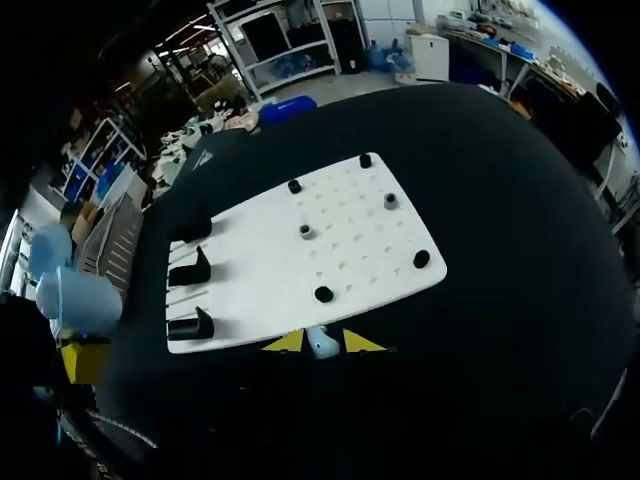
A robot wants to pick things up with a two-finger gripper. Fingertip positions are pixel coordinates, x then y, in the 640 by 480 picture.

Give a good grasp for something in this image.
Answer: [[186, 307], [213, 355]]

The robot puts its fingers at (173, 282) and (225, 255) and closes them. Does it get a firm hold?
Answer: Yes

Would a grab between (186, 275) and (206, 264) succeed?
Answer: No

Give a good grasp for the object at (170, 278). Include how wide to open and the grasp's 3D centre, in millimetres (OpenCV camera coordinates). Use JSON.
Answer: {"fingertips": [[195, 260], [195, 294]], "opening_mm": 41, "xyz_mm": [-140, 28, 198]}

